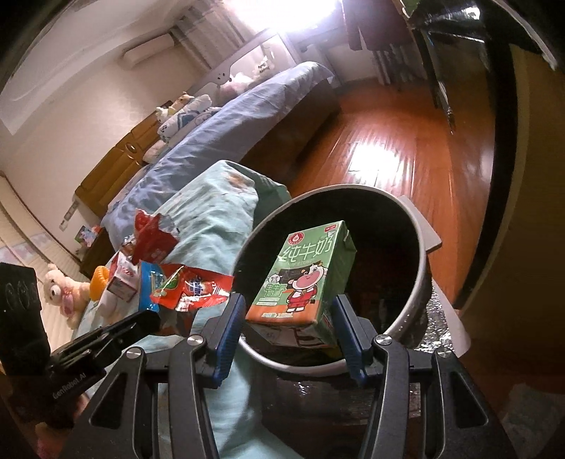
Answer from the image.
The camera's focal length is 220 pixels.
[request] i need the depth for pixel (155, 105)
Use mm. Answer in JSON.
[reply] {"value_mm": 2166}
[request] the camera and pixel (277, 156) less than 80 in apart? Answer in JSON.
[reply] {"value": true}
